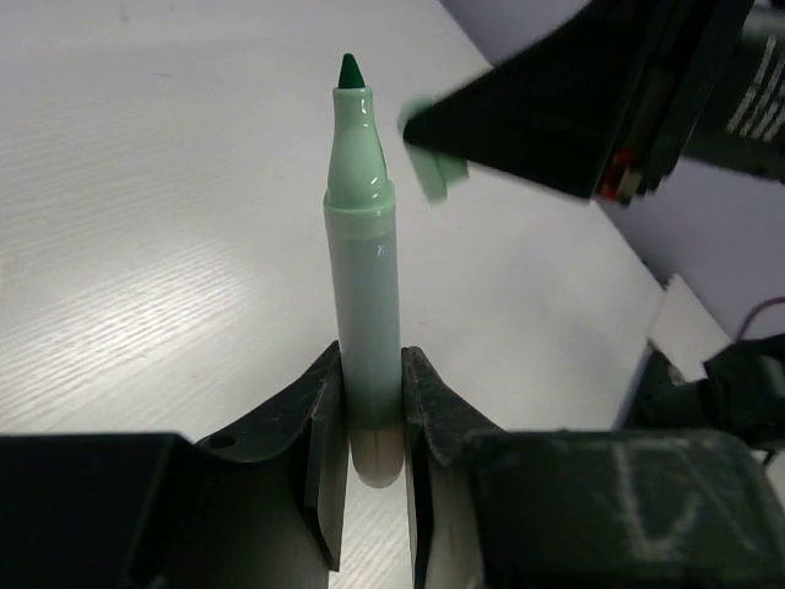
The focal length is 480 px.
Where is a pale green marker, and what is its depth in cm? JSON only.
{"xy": [361, 193], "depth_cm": 9.1}
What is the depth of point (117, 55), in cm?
32.5
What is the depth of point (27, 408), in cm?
21.7
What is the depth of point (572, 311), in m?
0.504
